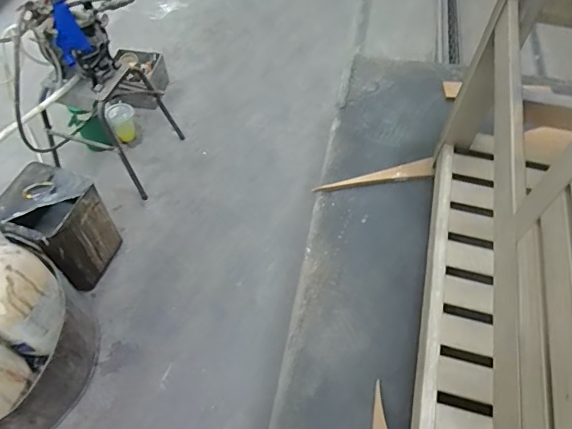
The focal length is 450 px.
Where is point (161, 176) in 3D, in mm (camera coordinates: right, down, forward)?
(-507, -155, 1849)

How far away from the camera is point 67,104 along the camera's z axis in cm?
149.1

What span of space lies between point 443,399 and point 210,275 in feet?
3.063

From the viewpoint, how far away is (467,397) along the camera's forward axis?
85.9 centimetres

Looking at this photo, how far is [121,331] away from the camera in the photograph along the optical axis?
4.862ft

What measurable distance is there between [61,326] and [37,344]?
75mm

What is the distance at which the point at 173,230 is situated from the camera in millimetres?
1712

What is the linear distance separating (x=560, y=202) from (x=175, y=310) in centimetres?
127.6

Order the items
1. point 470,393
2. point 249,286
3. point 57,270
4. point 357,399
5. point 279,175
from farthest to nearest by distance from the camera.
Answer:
1. point 279,175
2. point 249,286
3. point 57,270
4. point 357,399
5. point 470,393

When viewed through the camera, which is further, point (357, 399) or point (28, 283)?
point (28, 283)

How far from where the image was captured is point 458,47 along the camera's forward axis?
2.266 metres

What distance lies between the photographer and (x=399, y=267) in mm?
1136

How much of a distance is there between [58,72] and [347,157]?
0.965 metres

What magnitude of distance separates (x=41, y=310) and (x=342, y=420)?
0.842 meters

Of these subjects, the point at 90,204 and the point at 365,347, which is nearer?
the point at 365,347

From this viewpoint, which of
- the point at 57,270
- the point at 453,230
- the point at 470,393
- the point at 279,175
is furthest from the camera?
the point at 279,175

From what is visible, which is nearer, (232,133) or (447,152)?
(447,152)

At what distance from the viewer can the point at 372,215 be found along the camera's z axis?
1.253m

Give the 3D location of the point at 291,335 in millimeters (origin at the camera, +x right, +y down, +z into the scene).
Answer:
(14, 290, 1091)

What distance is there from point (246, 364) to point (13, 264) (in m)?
0.721

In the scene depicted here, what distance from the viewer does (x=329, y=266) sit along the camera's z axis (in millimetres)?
1176

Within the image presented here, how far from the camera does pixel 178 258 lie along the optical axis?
1658 mm

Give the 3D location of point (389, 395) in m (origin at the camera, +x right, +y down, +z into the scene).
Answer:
(0.223, 0.389, 0.977)
